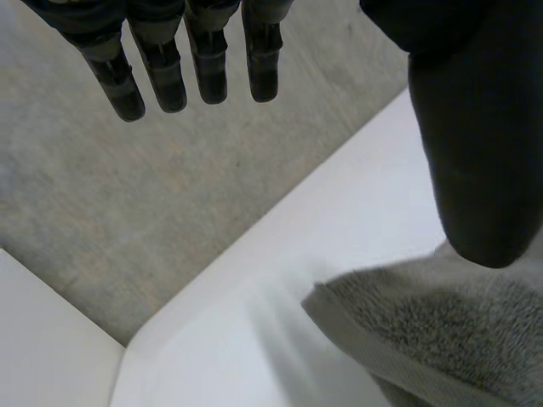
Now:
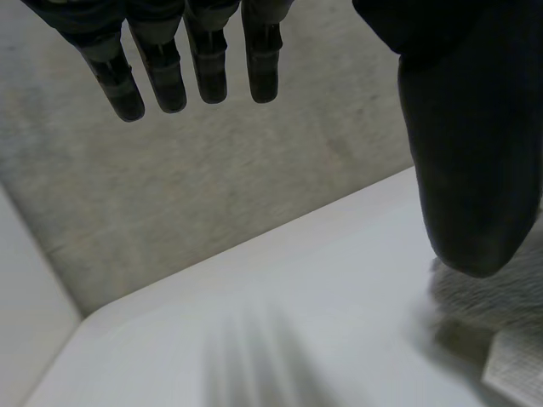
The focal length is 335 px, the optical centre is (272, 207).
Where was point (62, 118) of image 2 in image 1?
[24, 136]
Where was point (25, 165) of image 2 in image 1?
[2, 202]
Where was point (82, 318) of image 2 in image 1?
[123, 346]
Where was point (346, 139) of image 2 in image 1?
[343, 65]
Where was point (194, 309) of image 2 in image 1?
[247, 295]
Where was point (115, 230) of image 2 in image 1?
[126, 242]
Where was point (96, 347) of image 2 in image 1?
[152, 371]
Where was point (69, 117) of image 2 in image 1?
[31, 131]
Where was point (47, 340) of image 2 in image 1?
[95, 380]
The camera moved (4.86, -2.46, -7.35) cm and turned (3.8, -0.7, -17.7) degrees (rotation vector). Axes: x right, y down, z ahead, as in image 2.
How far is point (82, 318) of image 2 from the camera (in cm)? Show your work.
Same point in image 1: (123, 346)
Lens distortion: small
Without the rotation = (123, 346) rotated by (-3.8, 0.7, 17.7) degrees = (85, 318)
Shift in x = 85 - 82 = 3 px, too small to triangulate
Depth by eye ≈ 62.9 cm
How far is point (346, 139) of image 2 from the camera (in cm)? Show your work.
Same point in image 1: (343, 65)
Lens distortion: small
Without the rotation = (343, 65) rotated by (-3.8, 0.7, 17.7) degrees = (381, 118)
Shift in x = 381 - 346 = 35 px
Pixels from centre = 381 - 272 = 109 px
Depth = (focal length * move right - pixels from centre * move ahead) / shift = (335 * 4.86 - 109 * (-7.35)) / 35 = (1628.1 - (-801.15)) / 35 = 2429.25 / 35 = 69.4 cm
